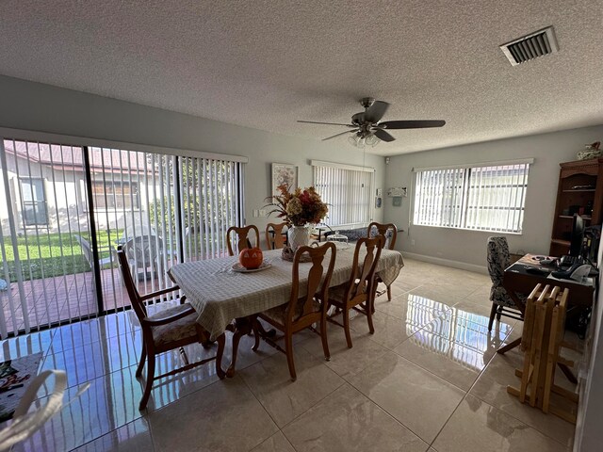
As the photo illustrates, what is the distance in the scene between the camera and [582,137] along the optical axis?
3.59 meters

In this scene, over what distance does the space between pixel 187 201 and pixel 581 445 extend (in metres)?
3.74

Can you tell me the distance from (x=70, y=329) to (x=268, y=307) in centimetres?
236

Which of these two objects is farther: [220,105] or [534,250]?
[534,250]

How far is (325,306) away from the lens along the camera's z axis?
2.18 meters

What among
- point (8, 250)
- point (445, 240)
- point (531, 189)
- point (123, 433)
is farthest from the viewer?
point (445, 240)

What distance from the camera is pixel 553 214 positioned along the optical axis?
153 inches

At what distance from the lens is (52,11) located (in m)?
1.49

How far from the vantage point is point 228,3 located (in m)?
1.42

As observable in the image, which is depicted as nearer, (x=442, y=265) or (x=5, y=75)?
(x=5, y=75)

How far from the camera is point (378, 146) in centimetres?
500

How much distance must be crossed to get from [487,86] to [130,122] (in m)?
3.69

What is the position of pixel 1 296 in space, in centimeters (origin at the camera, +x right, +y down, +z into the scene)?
(-286, 67, 244)

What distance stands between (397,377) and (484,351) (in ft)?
3.23

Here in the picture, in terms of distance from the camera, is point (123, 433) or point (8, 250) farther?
point (8, 250)

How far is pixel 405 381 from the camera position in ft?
6.47

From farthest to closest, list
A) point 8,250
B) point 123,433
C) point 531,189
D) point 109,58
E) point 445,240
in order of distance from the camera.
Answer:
point 445,240 → point 531,189 → point 8,250 → point 109,58 → point 123,433

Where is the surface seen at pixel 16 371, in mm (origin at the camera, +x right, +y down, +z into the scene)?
(-2243, 1146, 2012)

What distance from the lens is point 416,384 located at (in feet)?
6.38

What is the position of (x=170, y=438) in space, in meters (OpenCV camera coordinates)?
(-0.78, 1.26, 1.52)

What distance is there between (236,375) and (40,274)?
2282mm

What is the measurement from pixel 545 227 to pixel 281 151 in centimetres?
434

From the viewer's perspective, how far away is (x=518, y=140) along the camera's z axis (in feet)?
13.6
